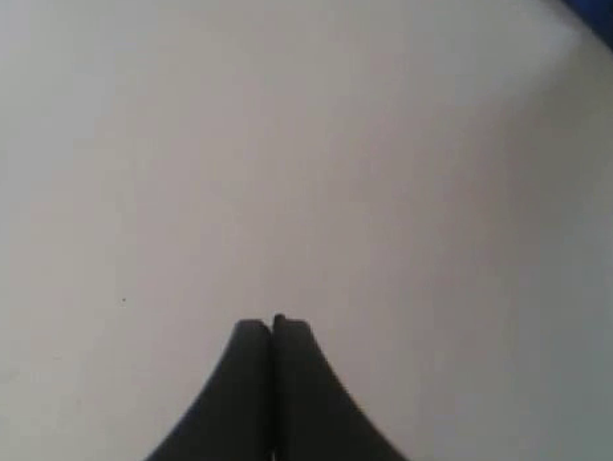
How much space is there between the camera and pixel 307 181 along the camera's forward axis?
11.76 inches

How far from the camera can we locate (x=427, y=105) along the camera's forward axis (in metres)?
0.313

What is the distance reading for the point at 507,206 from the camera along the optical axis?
0.999 feet

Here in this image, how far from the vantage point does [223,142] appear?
0.299 m

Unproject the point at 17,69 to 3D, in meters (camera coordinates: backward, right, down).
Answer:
(-0.299, -0.136, -0.076)

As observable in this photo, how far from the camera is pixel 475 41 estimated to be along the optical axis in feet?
1.059

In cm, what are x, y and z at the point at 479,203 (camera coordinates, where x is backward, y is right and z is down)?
(-30.4, 7.8, -1.2)

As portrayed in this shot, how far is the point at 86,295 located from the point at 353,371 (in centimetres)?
11.9

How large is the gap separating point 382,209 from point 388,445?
8.76 inches

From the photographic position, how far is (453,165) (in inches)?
12.08

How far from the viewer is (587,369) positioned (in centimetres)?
29.1

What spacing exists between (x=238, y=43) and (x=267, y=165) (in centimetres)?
6.4

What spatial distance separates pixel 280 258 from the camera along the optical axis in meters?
0.290

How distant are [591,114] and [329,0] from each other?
0.445 ft

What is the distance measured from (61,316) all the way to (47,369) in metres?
0.022

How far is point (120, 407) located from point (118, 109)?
133 mm

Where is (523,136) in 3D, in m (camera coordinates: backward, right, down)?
(-0.313, 0.101, -0.044)

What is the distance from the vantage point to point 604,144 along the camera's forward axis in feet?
1.035
